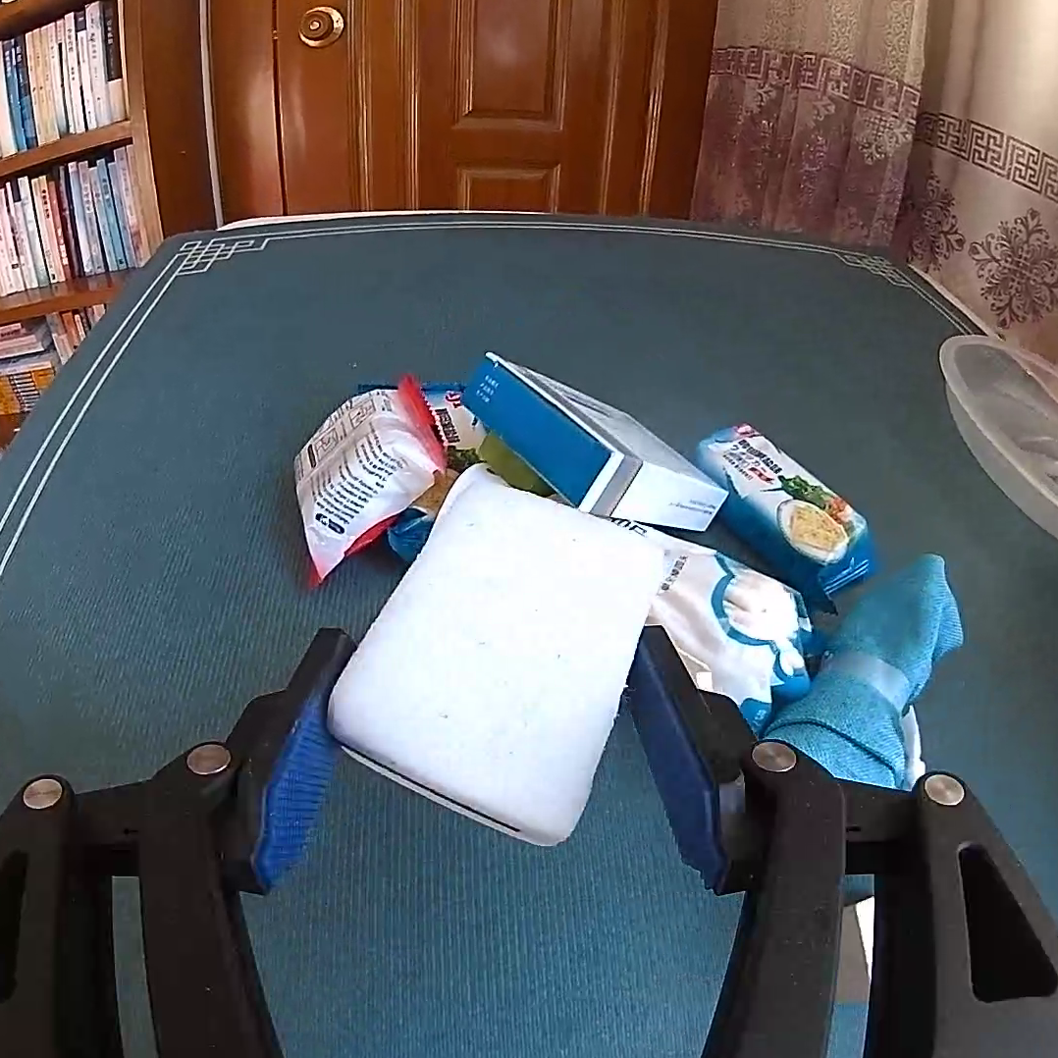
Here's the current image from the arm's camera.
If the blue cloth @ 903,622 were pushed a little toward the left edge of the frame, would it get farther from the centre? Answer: No.
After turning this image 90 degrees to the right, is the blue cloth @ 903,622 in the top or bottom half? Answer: Bottom.
